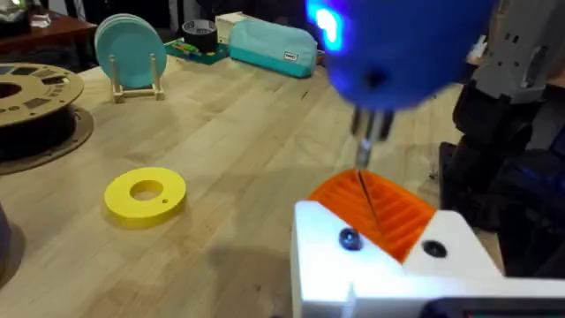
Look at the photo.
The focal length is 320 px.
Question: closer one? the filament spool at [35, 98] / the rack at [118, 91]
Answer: The filament spool.

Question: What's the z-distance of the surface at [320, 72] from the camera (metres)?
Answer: 0.816 metres.

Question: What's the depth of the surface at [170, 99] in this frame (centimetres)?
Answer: 60.4 centimetres.

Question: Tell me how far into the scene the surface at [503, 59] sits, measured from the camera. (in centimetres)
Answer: 36.7 centimetres.

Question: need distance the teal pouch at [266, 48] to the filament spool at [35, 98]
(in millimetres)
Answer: 494 millimetres.

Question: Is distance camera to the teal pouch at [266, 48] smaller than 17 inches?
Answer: No.

